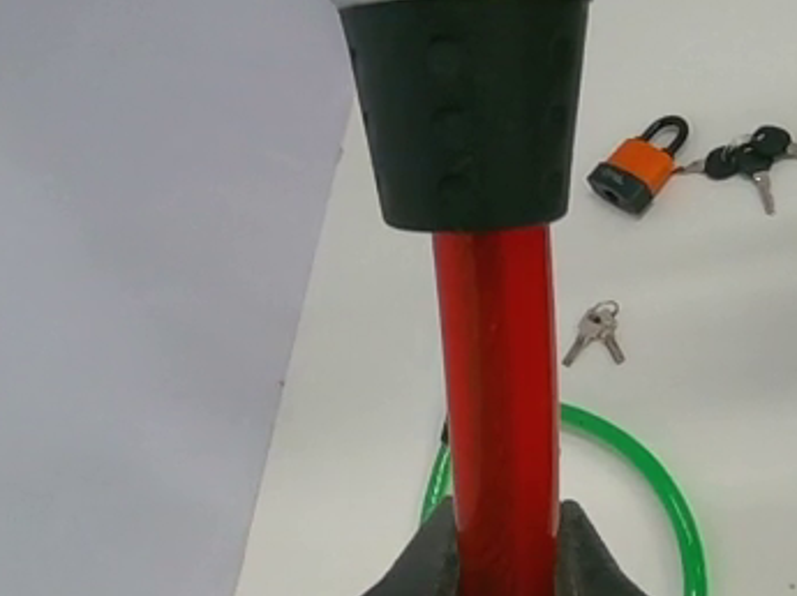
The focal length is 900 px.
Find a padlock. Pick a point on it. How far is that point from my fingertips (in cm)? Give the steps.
Where the fingertips would meet: pixel (507, 517), depth ≈ 14.9 cm
Padlock: pixel (641, 167), depth ≈ 59.0 cm
Ahead = object depth − fingertip depth = 59.0 − 14.9 = 44.1 cm
Right of the fingertips ≈ 7.6 cm
Down from the fingertips ≈ -17.5 cm
Distance = √(ahead² + right² + down²) = √(44.1² + 7.6² + (-17.5)²) = 48.1 cm
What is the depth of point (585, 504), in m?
0.534
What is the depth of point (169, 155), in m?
0.630
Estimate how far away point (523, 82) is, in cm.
8.2
